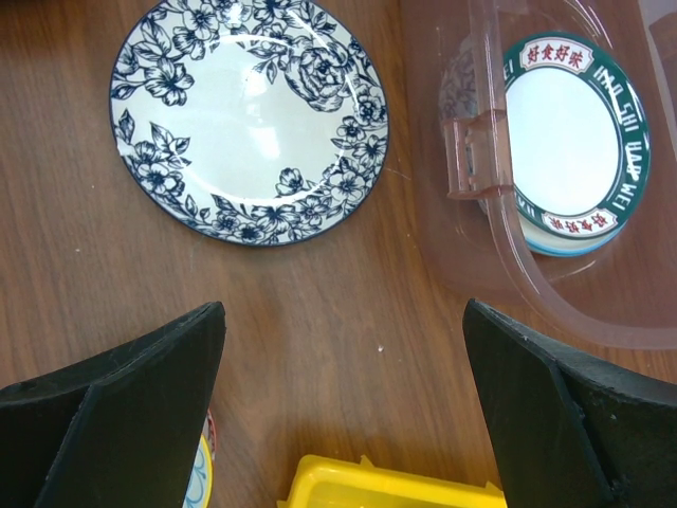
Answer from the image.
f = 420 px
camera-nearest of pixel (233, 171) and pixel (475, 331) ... Pixel (475, 331)
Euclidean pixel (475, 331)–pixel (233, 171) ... 0.256 metres
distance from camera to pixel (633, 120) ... 0.420 metres
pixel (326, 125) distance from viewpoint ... 0.357 metres
